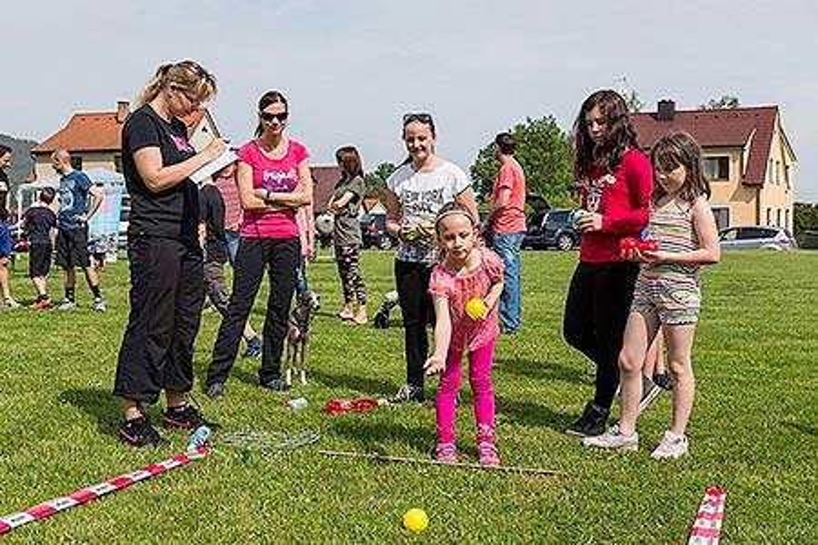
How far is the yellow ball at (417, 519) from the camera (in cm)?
403.5
